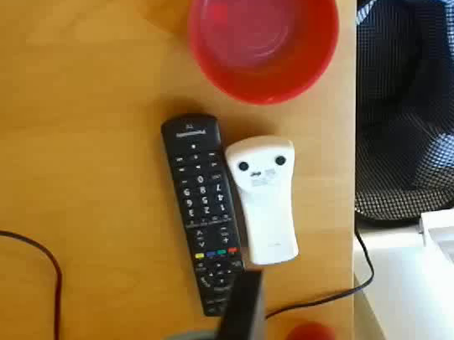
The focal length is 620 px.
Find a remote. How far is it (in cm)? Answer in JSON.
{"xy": [190, 131], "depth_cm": 54.0}
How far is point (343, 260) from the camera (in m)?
0.654
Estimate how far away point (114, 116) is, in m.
0.543
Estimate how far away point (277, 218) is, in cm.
59.4
